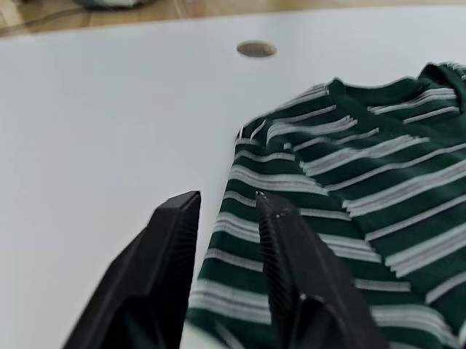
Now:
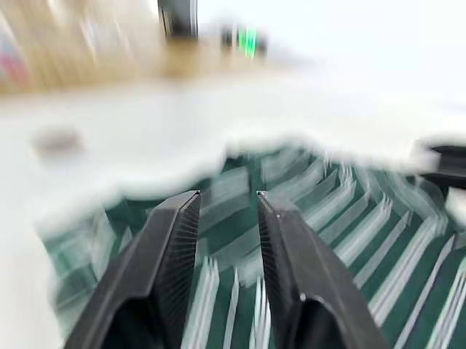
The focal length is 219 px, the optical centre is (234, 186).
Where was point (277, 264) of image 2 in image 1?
on the gripper
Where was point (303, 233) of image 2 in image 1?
on the gripper
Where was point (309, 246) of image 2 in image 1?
on the gripper
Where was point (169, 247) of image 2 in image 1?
on the gripper
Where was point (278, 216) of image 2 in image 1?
on the gripper
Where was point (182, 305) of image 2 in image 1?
on the gripper
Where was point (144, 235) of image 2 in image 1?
on the gripper
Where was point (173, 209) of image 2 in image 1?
on the gripper
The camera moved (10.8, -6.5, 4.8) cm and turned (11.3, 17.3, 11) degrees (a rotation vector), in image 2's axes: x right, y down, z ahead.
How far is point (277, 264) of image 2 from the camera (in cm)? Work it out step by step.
Match in image 1: it moves with the camera, so can't triangulate
Estimated depth ≈ 5.9 cm
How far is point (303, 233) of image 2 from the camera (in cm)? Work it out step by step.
Match in image 1: it moves with the camera, so can't triangulate
Estimated depth ≈ 6.4 cm
